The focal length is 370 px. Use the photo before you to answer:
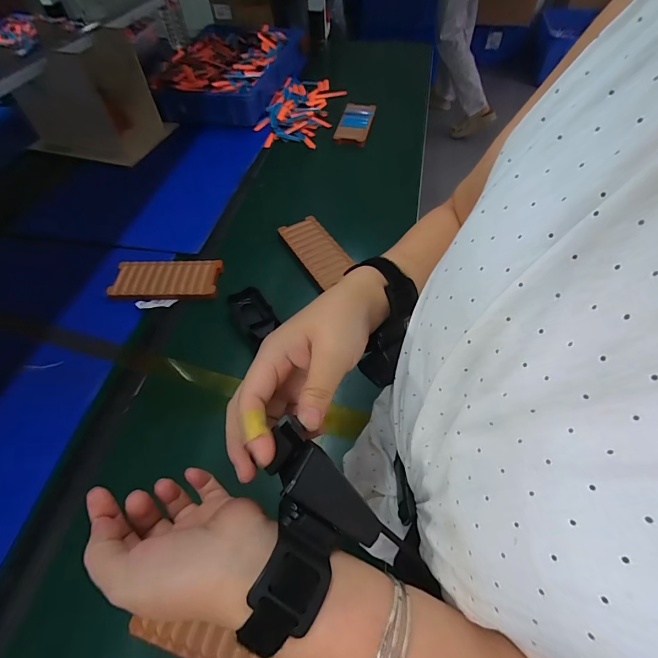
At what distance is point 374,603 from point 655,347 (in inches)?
7.13

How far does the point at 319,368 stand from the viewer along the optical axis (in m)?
0.239

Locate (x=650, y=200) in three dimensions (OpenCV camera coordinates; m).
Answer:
(0.120, -0.048, 0.139)

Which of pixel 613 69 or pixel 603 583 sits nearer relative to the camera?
pixel 603 583

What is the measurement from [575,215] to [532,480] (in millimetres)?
117

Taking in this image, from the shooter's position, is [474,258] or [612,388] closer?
[612,388]

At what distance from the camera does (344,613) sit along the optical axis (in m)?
0.191

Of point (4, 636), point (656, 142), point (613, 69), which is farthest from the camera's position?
point (4, 636)

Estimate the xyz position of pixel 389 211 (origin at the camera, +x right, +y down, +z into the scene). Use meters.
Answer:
(0.317, -0.619, 1.955)

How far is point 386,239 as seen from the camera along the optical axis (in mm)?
2066

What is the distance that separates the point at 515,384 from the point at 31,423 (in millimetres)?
629

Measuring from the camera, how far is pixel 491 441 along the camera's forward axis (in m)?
0.183

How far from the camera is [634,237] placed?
0.143m

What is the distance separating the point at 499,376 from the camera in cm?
18.4

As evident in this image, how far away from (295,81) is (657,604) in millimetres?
1271

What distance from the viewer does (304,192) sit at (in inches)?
60.43

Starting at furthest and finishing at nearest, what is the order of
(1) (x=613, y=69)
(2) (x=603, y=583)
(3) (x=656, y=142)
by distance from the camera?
(1) (x=613, y=69)
(3) (x=656, y=142)
(2) (x=603, y=583)

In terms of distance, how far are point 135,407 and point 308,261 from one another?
33.9cm

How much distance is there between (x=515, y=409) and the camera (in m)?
0.174

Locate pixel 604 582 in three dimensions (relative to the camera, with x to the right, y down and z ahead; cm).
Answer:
(9.3, 8.5, 12.5)

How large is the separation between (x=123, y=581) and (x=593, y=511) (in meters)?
0.219

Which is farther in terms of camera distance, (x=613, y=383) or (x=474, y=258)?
(x=474, y=258)

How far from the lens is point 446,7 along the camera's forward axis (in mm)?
1909
